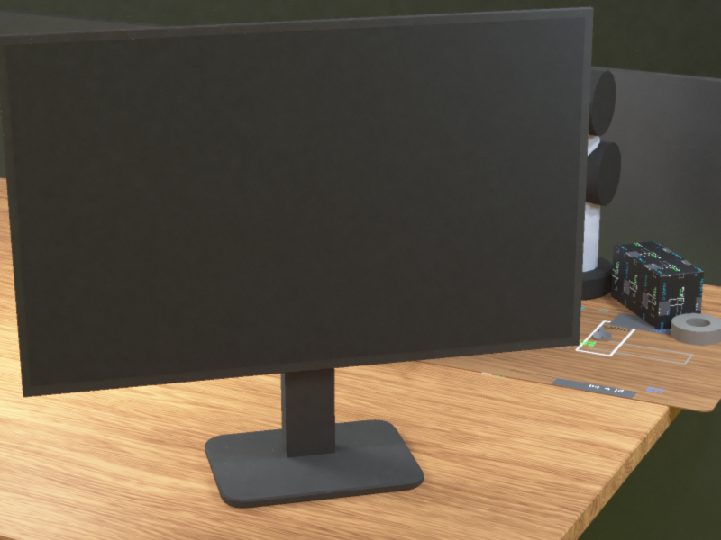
The camera depth at the monitor at (296,214) is 6 ft.
Between the spot at (415,463) and the box at (655,283), the one closer to the camera is the spot at (415,463).
The vector from the spot at (415,463) to the monitor at (296,214) has a length of 1 ft.
From the viewpoint of this photo, the spot at (517,335) is 6 ft away.
Along the camera's viewing axis, the spot at (118,179) is 5 ft out.
In the real scene, the box at (655,283) and the spot at (8,302) are separated by 3 ft, point to point.
